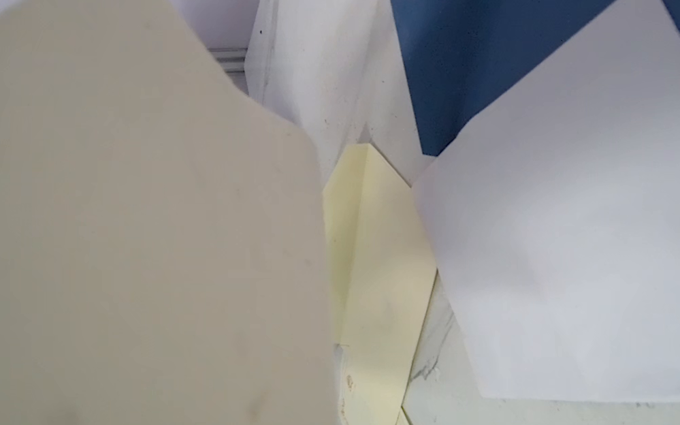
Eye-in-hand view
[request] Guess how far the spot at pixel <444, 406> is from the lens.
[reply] It's 31.1 cm away.
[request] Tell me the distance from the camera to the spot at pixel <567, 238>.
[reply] I'd estimate 19.9 cm.
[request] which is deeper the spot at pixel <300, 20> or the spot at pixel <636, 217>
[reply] The farther one is the spot at pixel <300, 20>.
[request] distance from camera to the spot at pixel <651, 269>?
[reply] That's 16.6 cm.
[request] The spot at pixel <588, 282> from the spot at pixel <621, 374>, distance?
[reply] Somewhere around 3.5 cm.
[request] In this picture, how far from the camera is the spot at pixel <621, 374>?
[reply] 18.3 cm from the camera.
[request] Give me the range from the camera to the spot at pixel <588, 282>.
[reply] The spot at pixel <588, 282> sits about 19.2 cm away.
